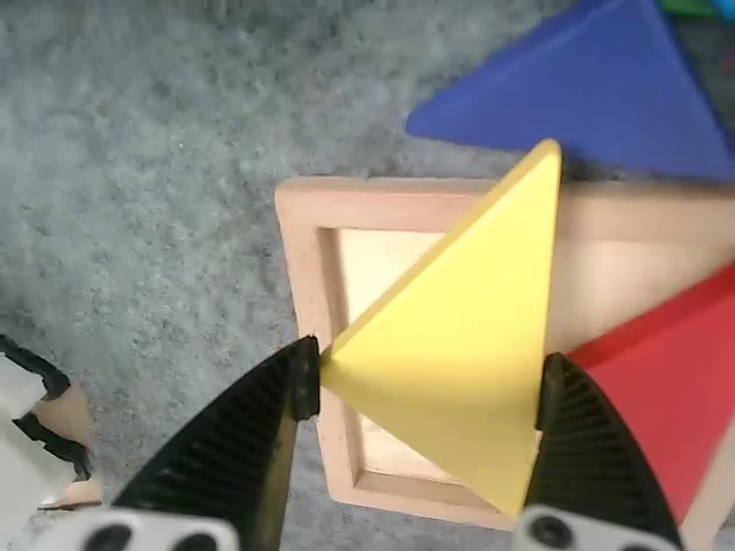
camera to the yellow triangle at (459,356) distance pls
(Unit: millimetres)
112
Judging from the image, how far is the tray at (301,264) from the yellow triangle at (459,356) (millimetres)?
50
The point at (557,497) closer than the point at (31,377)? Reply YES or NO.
YES
